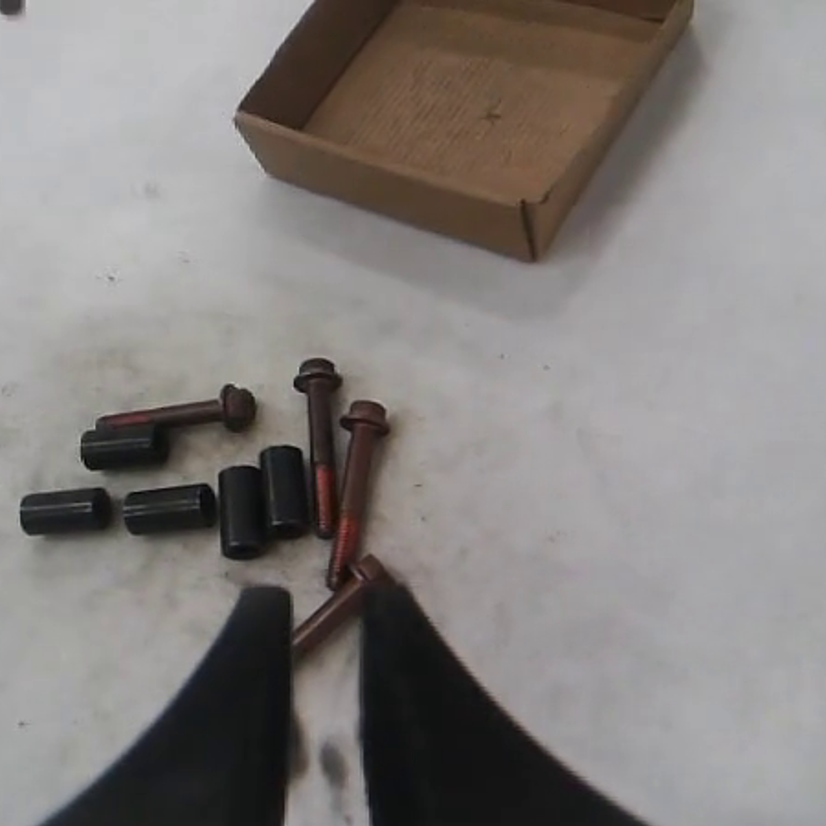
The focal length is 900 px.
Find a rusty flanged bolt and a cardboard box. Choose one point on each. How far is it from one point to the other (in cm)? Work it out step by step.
Rusty flanged bolt: at (234, 408), depth ≈ 36.9 cm
Cardboard box: at (457, 118), depth ≈ 42.6 cm
Offset across the image ≈ 16.9 cm
Depth offset = 42.6 − 36.9 = 5.7 cm
Distance = √(offset across the image² + depth offset²) = √(16.9² + 5.7²) = 17.8 cm
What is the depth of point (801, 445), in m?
0.312
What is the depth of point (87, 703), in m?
0.342
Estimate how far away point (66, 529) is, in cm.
37.2
